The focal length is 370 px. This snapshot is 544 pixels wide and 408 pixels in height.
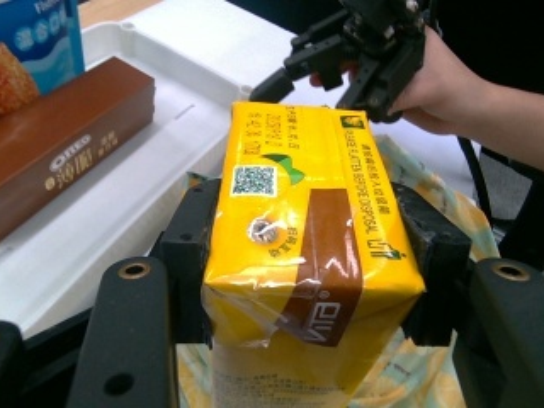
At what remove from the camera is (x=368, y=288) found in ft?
0.24

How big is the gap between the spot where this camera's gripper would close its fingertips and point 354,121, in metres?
0.03

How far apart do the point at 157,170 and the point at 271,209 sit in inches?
11.20

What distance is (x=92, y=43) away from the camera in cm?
40.4

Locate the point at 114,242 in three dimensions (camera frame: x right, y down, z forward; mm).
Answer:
(-109, 27, 253)

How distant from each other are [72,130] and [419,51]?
264 mm

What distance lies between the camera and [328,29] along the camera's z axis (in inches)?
11.79

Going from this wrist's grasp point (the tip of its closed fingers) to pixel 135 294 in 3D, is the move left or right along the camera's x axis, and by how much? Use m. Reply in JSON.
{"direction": "left", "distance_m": 0.030}

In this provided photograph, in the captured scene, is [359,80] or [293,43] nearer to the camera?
[359,80]

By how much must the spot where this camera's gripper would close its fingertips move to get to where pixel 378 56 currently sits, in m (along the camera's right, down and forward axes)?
(0.071, -0.109, 0.158)

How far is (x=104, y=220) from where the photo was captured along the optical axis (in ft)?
0.98

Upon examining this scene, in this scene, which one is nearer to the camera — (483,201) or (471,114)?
(471,114)

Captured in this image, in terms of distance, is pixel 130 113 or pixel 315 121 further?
pixel 130 113

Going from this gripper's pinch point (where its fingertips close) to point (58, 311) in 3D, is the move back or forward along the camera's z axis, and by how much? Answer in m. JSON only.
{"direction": "forward", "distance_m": 0.118}

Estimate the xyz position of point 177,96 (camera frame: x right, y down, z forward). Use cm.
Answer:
(-10.7, -12.2, 41.4)

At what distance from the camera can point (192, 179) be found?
0.943ft

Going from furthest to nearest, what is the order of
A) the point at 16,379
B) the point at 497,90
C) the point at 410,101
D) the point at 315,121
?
the point at 497,90 > the point at 410,101 > the point at 315,121 > the point at 16,379

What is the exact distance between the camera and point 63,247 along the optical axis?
276mm

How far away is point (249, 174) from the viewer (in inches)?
3.52

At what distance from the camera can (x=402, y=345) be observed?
0.26 m

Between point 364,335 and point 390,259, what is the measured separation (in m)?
0.02

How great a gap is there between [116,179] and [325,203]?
285 millimetres

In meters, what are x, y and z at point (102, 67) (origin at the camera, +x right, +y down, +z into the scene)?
(-0.153, -0.124, 0.327)

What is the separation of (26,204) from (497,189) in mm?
1772

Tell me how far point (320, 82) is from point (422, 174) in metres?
0.12

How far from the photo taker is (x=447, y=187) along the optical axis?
1.032 feet

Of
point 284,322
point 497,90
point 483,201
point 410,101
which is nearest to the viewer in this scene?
point 284,322
